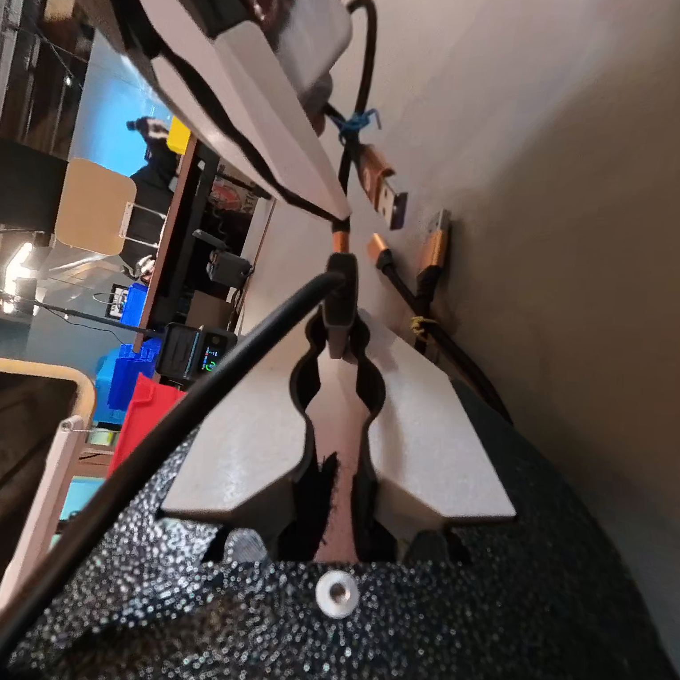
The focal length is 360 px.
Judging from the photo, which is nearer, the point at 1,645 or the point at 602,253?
the point at 1,645

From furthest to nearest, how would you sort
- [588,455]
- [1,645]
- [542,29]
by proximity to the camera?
[542,29], [588,455], [1,645]

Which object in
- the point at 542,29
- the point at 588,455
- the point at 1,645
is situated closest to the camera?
the point at 1,645

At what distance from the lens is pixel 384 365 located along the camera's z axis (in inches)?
3.95

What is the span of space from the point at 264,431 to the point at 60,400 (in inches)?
19.57

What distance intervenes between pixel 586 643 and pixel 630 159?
113 millimetres

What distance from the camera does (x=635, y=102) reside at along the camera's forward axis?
102 mm

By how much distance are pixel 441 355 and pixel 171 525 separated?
110 millimetres

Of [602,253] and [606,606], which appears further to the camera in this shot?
[602,253]

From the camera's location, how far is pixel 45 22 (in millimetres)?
2854

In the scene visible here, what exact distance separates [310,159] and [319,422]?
0.15 metres

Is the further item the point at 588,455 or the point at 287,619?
the point at 588,455

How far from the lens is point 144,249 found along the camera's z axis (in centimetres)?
164.9

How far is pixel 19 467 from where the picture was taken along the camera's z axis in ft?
1.33

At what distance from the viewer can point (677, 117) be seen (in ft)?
0.30

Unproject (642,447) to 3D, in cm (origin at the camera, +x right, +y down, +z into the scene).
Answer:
(6.7, 2.4, 8.0)

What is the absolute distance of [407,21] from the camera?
26.1cm

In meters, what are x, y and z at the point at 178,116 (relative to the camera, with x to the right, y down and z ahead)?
(-0.076, -0.104, 0.167)

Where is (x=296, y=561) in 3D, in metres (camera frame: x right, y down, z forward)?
(-0.022, 0.109, 0.174)

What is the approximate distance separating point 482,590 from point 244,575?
3.4 centimetres

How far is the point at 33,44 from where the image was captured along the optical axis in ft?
9.39

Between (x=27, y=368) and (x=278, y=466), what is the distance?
0.54 meters

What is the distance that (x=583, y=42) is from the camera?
12.3cm
